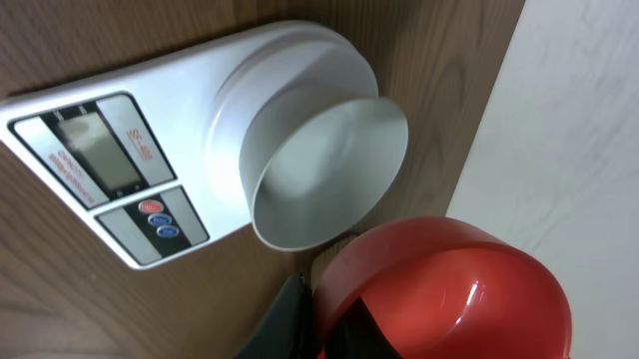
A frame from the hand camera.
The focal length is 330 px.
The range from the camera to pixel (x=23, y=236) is 8 in.
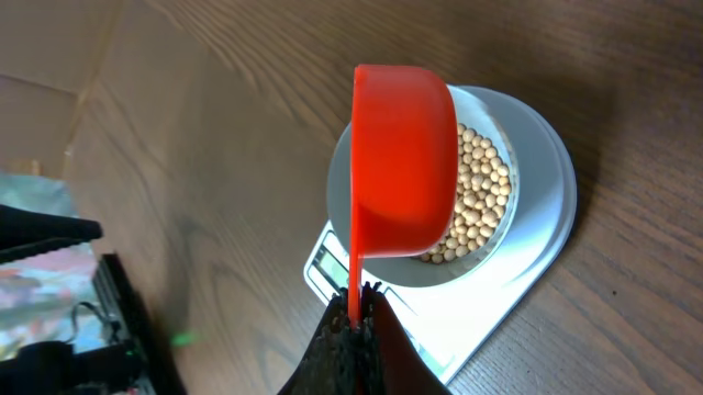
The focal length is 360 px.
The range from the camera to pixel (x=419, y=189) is 4 in.
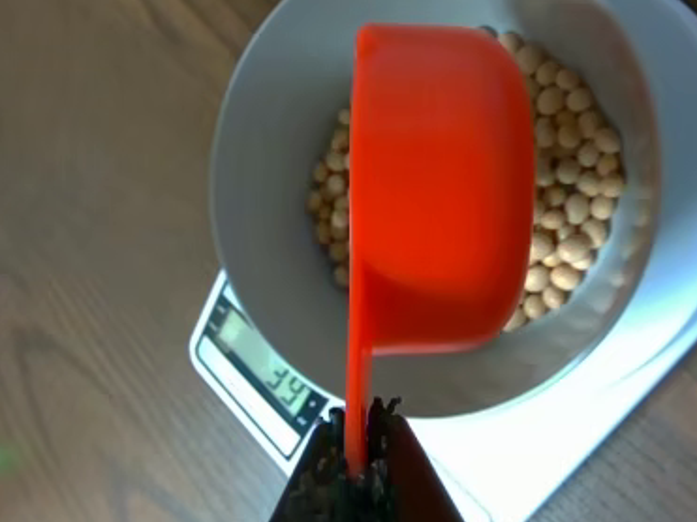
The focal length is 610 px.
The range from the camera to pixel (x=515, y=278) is 4 in.
